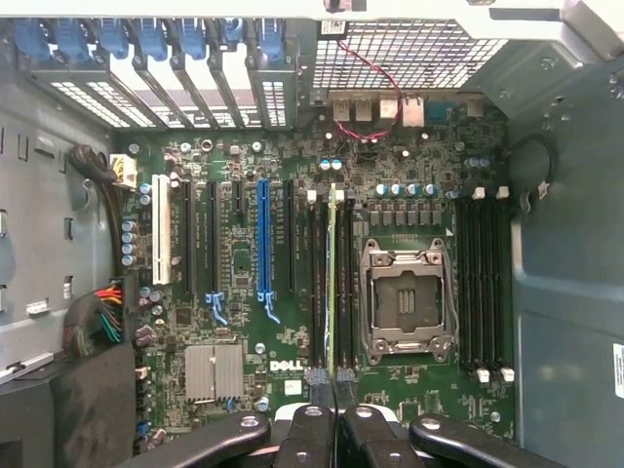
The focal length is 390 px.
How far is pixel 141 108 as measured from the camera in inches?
10.46

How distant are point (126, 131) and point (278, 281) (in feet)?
0.568

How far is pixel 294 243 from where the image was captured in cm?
31.3

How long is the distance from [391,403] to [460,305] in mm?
99

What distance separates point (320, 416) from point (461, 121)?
0.291m

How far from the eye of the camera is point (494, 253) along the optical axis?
320mm

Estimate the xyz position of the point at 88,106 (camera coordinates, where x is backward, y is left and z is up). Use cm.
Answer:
(-25.5, 15.0, 8.9)

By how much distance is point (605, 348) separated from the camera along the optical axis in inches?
8.92

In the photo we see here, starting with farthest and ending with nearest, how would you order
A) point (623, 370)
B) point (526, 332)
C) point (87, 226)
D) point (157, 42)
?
point (526, 332)
point (87, 226)
point (623, 370)
point (157, 42)

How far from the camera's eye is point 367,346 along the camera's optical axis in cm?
31.3

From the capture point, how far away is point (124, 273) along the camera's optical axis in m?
0.309

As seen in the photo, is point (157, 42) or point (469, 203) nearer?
point (157, 42)

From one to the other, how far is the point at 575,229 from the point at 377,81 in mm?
168

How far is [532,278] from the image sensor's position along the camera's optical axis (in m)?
0.300

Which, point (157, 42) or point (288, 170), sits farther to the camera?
point (288, 170)

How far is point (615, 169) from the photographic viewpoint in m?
0.216

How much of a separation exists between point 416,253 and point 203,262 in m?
0.175

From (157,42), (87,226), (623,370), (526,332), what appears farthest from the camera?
(526,332)

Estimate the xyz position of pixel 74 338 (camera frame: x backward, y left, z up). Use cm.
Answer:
(-23.7, 14.8, -6.3)

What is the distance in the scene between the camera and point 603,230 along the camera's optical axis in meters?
0.227

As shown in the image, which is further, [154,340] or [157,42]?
[154,340]

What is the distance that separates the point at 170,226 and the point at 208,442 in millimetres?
245

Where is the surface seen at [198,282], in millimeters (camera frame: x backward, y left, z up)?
(-311, 91, -35)
